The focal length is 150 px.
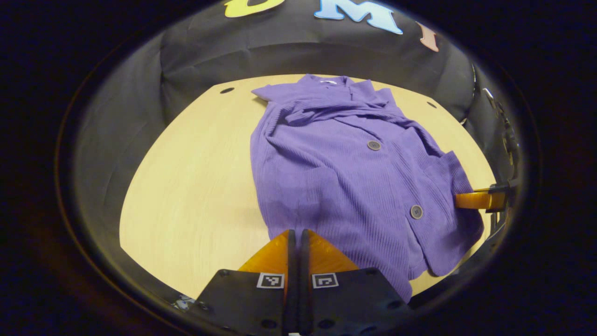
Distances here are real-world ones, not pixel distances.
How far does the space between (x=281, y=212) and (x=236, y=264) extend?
0.302 ft

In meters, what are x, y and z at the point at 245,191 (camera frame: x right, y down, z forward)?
(-0.071, 0.029, 0.189)

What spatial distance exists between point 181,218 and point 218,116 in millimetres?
294

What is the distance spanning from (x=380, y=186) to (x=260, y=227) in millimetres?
161

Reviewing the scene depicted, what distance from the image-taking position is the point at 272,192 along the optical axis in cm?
17.7

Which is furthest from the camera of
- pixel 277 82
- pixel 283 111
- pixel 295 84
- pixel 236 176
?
pixel 277 82

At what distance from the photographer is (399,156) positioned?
0.20 m

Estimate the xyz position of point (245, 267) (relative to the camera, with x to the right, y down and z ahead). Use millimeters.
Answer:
(-36, 74, 79)

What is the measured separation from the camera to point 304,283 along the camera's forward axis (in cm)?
6.5

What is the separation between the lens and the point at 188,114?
372mm

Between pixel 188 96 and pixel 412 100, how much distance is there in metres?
1.18

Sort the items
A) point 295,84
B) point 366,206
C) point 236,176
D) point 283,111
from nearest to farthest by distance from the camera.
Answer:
point 366,206
point 236,176
point 283,111
point 295,84

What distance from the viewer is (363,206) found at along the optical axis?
156 mm

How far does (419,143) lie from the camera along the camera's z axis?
0.718ft

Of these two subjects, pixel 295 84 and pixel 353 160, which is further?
pixel 295 84

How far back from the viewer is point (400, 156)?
0.672ft

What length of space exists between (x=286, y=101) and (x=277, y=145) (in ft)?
0.42

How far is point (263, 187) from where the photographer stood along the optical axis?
0.18 metres

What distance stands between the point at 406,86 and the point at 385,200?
0.72 m

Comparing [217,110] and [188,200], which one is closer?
[188,200]

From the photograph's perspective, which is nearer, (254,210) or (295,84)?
(254,210)

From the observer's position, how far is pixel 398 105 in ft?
1.14

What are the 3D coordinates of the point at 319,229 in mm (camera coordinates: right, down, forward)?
(23, 71, 150)
